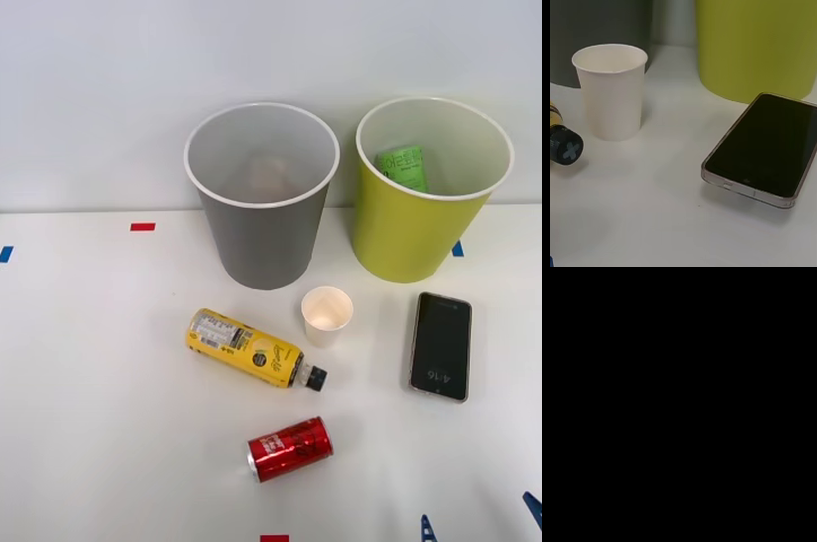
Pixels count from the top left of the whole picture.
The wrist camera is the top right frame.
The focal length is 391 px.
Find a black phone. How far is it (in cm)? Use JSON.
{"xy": [766, 148], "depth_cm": 34.1}
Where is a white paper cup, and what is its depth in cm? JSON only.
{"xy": [611, 89], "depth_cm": 36.3}
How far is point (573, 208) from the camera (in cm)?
32.4
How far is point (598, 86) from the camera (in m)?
0.362
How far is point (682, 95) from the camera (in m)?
0.499
